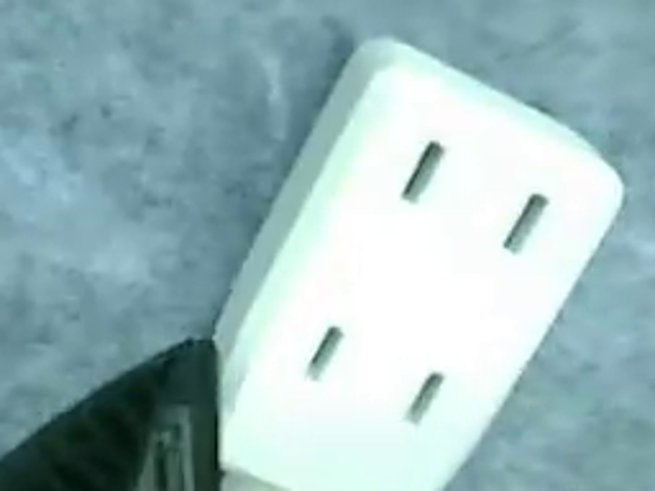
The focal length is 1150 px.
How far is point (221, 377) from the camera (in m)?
0.124
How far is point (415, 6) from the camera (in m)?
0.133
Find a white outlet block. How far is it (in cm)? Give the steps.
Position in the image: (426, 280)
Endpoints: (254, 242), (516, 381)
Apparent size = √((516 - 254)² + (381 - 242)²) = 297 px
Real size ≈ 3.3 cm
Depth = focal length · real size / apparent size = 1150 · 3.3 / 297 = 12.8 cm
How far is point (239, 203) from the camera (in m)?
0.136
